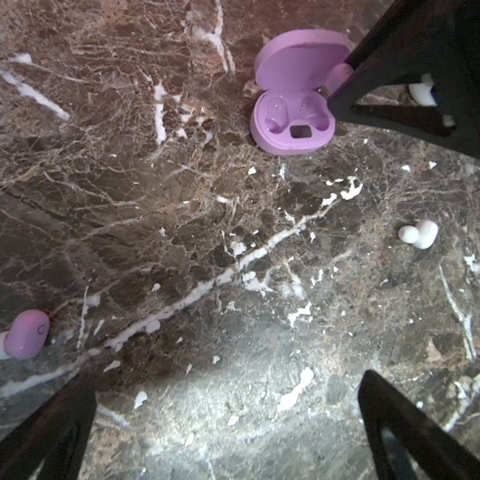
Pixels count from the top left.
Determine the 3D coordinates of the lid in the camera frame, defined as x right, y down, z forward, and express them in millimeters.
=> (42, -93, 156)
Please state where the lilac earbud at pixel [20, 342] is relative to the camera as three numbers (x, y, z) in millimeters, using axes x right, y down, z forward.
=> (-96, 49, 127)
